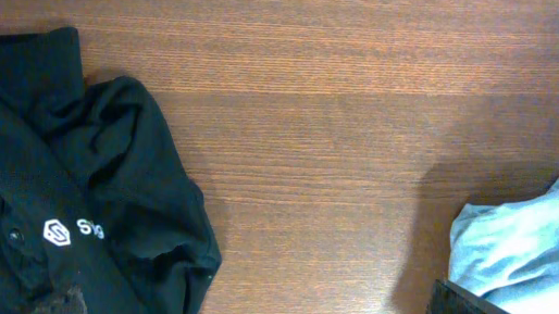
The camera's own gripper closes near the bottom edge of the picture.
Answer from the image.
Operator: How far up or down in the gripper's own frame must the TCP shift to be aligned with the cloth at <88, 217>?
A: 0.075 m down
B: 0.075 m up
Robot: A
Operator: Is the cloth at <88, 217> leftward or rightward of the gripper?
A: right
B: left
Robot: B
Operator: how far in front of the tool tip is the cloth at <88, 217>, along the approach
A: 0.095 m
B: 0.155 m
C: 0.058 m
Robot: B
